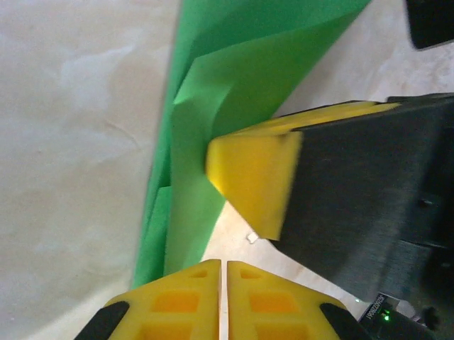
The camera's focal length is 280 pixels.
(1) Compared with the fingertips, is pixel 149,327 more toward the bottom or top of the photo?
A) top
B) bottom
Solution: B)
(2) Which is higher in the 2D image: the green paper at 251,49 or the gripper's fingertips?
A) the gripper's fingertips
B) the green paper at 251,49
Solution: B)
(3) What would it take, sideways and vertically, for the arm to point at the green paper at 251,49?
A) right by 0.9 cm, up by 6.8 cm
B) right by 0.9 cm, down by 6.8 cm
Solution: A)
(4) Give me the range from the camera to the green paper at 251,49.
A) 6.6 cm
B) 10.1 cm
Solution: B)
